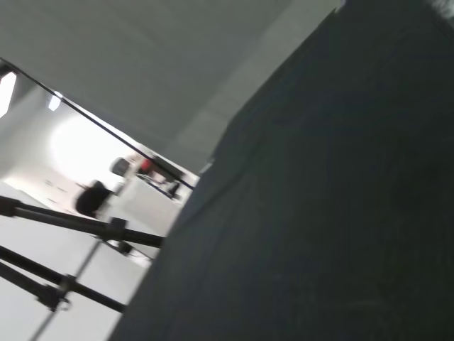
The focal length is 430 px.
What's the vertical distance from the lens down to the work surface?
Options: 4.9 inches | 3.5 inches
4.9 inches

